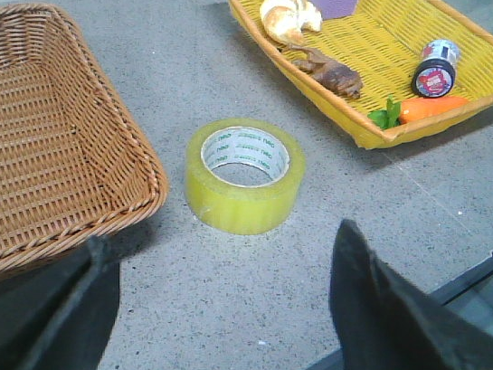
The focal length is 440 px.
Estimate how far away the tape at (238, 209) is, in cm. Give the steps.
True size ≈ 10.4 cm
Edge pixels: (185, 176), (302, 176)
Apparent size = 302 - 185 = 117 px
Distance from the camera = focal length × true size / apparent size = 440 × 10.4 / 117 = 39.1 cm
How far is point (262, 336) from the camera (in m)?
0.338
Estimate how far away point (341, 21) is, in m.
0.695
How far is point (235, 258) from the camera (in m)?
0.385
